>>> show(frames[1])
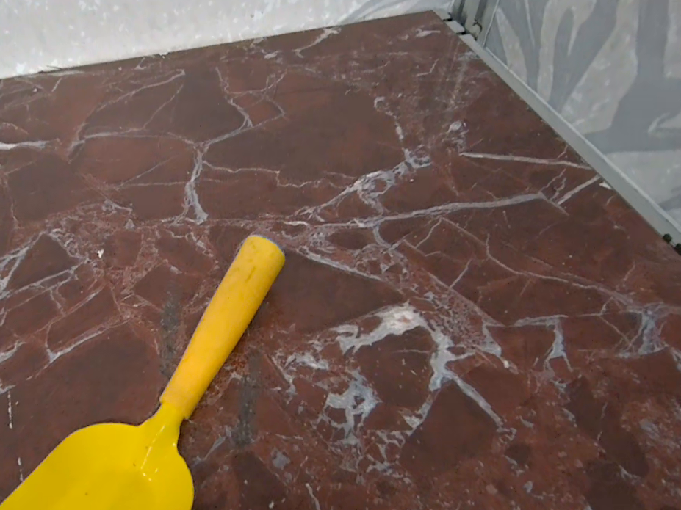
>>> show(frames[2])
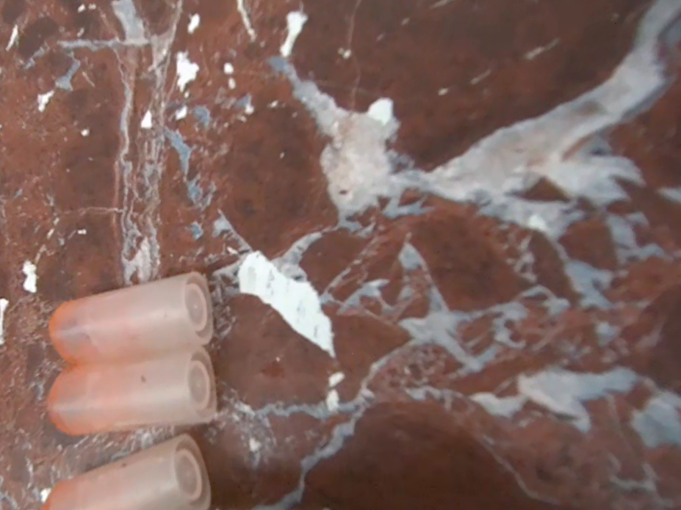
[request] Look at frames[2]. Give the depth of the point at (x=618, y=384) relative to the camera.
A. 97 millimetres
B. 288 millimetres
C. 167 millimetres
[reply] A.
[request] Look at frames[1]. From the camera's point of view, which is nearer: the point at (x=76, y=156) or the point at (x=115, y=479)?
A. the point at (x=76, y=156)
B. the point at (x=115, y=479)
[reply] B.
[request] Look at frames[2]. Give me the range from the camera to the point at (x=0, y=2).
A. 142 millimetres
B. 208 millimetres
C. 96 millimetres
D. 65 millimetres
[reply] A.
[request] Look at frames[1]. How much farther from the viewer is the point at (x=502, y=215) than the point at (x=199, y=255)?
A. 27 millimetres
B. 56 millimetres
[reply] B.
